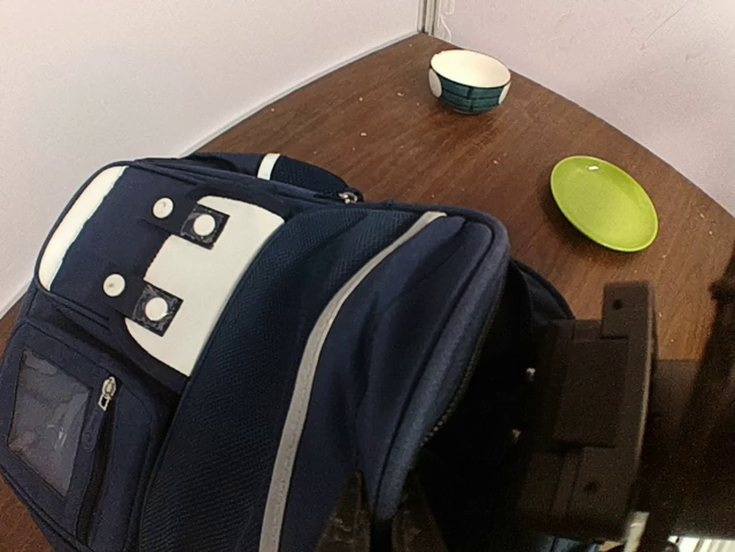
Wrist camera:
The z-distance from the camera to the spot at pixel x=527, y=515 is 76mm.
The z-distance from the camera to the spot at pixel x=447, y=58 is 479mm.
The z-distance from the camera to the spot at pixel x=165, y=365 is 181mm.
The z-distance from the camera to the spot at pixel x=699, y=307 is 350mm.
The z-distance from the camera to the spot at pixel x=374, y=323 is 120mm.
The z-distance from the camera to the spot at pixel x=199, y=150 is 475mm.
